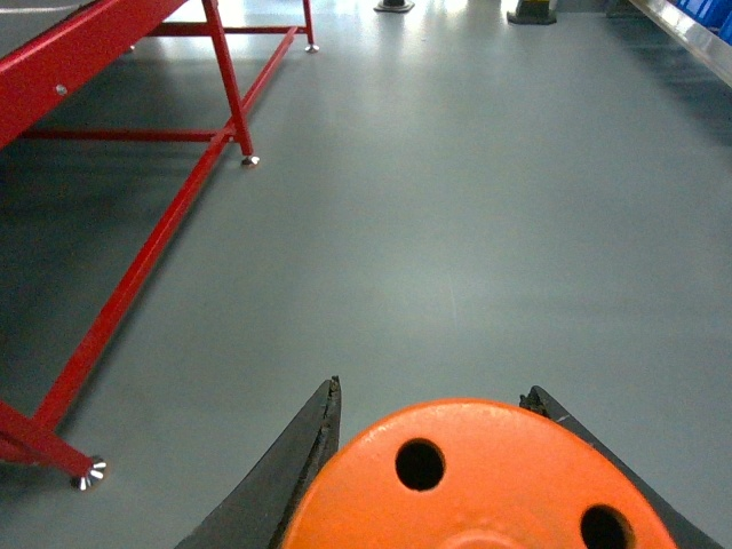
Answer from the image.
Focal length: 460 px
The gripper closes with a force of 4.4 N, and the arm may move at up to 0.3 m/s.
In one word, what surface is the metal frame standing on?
Floor

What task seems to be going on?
Holding or moving an orange object

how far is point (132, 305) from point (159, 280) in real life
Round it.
Roughly 12 cm in a straight line.

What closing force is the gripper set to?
4.4 N

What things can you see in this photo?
A red metal frame with small feet, an orange rounded object with dark holes, black gripper fingers, a grey floor, part of something blue, and some dark bases in the background.

